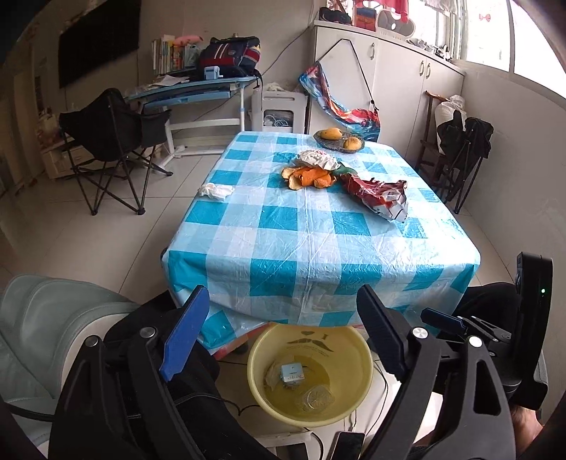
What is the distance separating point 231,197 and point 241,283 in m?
0.157

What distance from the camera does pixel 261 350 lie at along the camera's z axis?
359 millimetres

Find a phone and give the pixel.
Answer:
[348,444]

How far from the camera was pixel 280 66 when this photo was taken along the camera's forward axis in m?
1.233

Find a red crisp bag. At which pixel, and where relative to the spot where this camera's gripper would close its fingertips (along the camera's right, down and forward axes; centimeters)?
(379, 195), offset (16.0, -9.2, 19.9)

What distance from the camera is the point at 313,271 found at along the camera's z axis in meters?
0.252

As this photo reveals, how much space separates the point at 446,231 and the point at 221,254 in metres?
0.372

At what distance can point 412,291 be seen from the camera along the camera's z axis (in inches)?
11.11

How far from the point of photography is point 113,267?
2.375 feet

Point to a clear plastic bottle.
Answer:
(315,398)

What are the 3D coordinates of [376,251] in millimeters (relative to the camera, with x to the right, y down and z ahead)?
(128, 29, 275)

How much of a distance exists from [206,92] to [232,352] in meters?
1.242

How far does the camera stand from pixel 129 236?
0.862 m

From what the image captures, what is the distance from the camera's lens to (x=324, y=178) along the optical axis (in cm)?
39.1

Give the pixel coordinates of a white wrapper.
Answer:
(317,157)

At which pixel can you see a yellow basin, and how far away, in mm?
(255,354), 324 mm

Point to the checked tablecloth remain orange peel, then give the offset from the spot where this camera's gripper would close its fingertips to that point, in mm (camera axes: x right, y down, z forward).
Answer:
[310, 177], offset (52, -129, 253)

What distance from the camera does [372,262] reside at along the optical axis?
0.845 ft

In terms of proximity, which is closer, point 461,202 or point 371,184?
point 371,184

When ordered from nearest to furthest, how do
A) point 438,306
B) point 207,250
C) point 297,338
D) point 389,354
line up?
point 389,354 → point 207,250 → point 438,306 → point 297,338

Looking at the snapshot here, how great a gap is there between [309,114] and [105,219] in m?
1.421

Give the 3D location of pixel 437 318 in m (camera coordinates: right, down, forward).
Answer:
(0.171, 0.097, 0.180)

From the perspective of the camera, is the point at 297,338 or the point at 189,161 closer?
the point at 297,338
